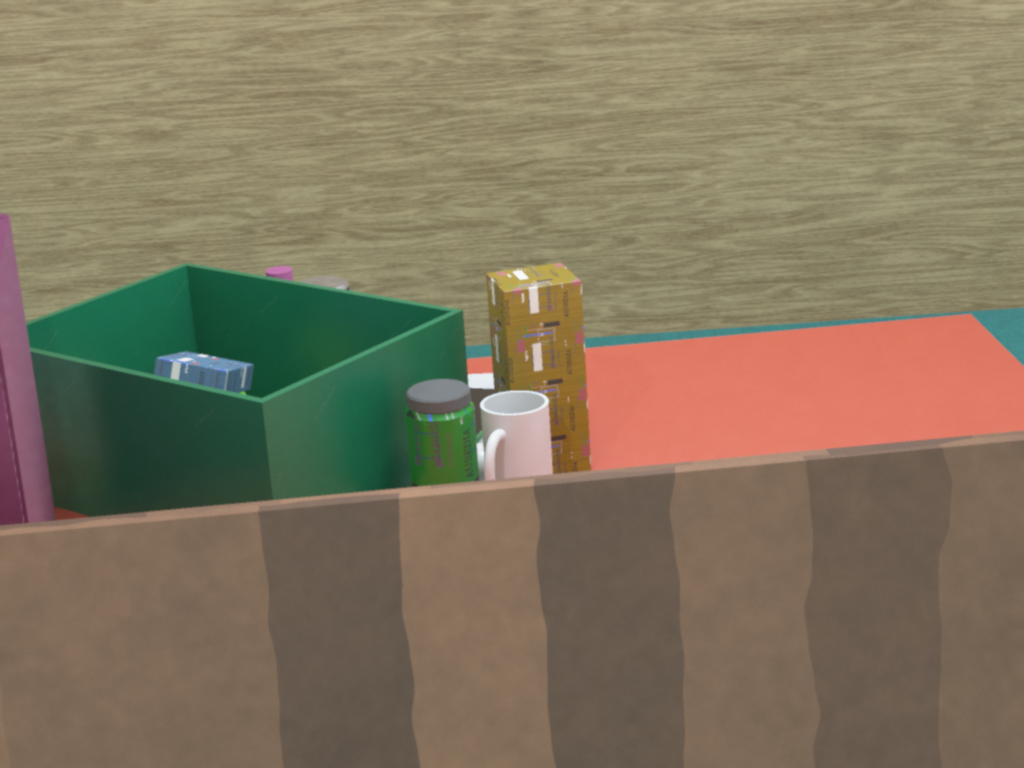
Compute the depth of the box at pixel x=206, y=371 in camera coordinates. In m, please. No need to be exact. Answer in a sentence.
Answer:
It's 2.1 metres away.
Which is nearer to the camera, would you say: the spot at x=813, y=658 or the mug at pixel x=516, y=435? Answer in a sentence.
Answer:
The spot at x=813, y=658 is nearer the lens.
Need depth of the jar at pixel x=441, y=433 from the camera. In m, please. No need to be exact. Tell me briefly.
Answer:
1.9 metres from the camera.
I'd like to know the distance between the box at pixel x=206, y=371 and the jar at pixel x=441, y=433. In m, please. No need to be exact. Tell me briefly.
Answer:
Around 0.3 metres.
